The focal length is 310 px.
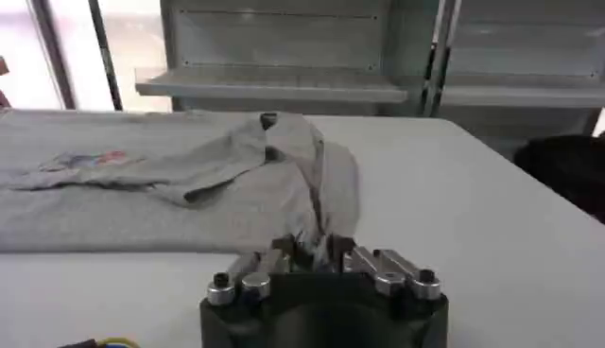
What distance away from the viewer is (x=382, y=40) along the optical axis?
1.317 meters

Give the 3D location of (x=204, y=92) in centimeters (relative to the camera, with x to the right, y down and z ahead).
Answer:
(-33.6, -29.0, 103.4)

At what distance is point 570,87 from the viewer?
1.199 metres

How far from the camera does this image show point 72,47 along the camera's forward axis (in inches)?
61.37

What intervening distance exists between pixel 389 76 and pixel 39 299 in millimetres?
1311

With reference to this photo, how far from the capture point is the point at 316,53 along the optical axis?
52.84 inches

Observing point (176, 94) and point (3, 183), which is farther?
point (176, 94)

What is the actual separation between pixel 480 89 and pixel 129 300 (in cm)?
126.7

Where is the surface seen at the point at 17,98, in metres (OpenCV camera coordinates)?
(-1.584, -0.444, 1.701)

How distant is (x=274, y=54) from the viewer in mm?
1342

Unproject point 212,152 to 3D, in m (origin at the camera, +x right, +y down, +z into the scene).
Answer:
(-0.105, -0.030, 0.350)

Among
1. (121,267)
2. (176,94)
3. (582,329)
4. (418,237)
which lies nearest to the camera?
(582,329)

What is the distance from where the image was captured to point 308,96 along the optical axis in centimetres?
104.0

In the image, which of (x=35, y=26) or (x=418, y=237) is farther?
(x=35, y=26)

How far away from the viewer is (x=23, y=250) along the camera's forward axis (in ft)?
0.737

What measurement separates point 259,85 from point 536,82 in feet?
3.671

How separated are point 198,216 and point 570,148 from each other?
1456 millimetres

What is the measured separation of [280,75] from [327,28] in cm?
31.1

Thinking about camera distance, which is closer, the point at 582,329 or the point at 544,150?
the point at 582,329

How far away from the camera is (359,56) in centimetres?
134.6

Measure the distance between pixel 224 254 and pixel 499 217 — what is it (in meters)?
0.238

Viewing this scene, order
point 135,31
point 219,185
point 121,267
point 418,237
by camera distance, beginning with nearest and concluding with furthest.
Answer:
point 121,267
point 418,237
point 219,185
point 135,31

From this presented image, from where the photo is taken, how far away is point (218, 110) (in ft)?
4.680
